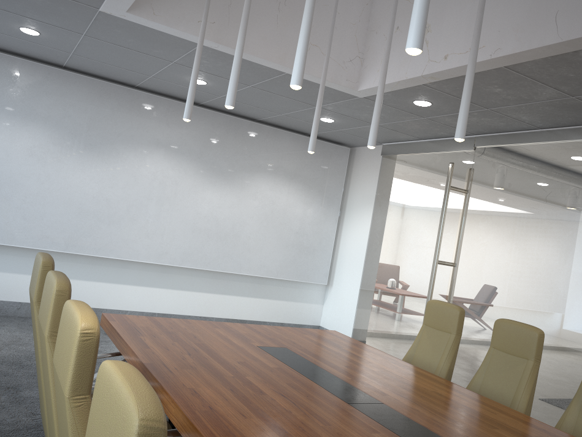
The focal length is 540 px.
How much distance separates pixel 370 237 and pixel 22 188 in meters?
5.27

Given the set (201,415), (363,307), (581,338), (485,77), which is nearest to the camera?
(201,415)

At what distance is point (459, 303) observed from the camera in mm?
7163

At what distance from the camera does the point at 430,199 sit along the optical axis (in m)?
7.93

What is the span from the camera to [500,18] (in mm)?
4485

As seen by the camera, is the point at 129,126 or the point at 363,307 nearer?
the point at 129,126

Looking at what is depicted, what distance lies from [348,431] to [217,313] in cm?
646

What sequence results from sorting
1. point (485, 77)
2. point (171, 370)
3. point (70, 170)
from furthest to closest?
1. point (70, 170)
2. point (485, 77)
3. point (171, 370)

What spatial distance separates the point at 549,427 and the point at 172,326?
2.74 meters

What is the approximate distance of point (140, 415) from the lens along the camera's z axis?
1.11m

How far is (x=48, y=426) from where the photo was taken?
289 cm

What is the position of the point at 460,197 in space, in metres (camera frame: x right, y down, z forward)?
(2.31, -0.29, 7.44)

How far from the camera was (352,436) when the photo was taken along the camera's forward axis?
8.57 feet

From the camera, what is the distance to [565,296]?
19.4 ft

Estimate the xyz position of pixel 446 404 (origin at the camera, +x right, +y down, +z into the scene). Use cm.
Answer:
(99, 118, 348)

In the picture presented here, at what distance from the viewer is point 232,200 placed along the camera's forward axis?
8702 millimetres

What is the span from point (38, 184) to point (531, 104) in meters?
6.16

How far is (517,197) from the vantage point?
6.65m

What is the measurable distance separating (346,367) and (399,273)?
444cm

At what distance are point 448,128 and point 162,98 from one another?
4123mm

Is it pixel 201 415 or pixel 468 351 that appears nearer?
pixel 201 415

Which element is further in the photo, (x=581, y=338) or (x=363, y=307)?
(x=363, y=307)

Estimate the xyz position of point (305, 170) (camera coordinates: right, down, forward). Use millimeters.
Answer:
(241, -815, 9320)
